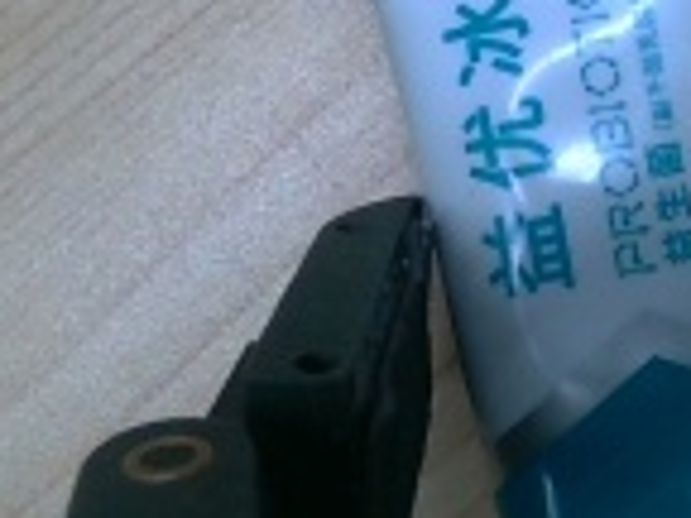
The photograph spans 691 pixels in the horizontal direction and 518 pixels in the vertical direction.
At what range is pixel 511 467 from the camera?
0.315ft

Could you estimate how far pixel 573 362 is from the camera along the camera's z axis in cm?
9.7

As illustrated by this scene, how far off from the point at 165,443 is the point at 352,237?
0.026m

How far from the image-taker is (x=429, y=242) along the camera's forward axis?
9.2 centimetres

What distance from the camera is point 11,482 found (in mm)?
131

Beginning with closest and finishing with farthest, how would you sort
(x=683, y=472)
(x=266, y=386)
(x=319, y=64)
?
1. (x=266, y=386)
2. (x=683, y=472)
3. (x=319, y=64)

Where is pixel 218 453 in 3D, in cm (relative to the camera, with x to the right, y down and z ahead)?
(-0.8, 1.2, 7.0)

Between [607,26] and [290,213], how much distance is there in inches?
1.68

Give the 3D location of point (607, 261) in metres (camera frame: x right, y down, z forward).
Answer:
(0.025, 0.000, 0.096)

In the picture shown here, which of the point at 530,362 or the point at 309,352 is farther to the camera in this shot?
the point at 530,362

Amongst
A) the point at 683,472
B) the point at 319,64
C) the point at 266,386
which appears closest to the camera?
the point at 266,386

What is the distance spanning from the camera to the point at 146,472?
0.069m

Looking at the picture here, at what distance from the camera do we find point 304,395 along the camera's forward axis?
6.9 cm

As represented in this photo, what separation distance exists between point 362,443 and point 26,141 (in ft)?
0.232

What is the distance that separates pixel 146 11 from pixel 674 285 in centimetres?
6.6

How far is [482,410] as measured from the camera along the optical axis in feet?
0.299

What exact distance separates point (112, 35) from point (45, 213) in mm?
22

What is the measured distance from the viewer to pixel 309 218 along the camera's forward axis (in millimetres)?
120

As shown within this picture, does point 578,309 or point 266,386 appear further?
point 578,309

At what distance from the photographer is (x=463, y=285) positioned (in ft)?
0.290

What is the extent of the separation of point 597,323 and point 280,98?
4.5 cm

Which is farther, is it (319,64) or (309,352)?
(319,64)

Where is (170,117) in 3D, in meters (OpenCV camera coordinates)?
(-0.019, -0.016, 0.121)
